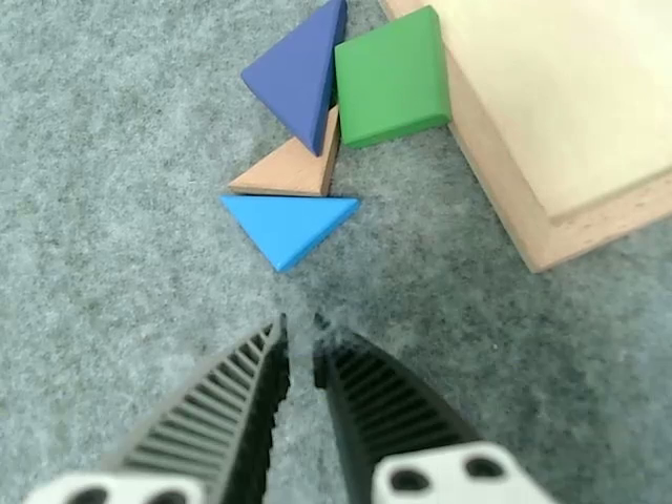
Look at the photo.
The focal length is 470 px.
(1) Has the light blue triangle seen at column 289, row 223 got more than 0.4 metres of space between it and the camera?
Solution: nope
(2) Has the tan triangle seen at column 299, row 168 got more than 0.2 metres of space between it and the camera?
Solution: nope
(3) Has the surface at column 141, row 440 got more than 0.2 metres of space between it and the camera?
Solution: nope
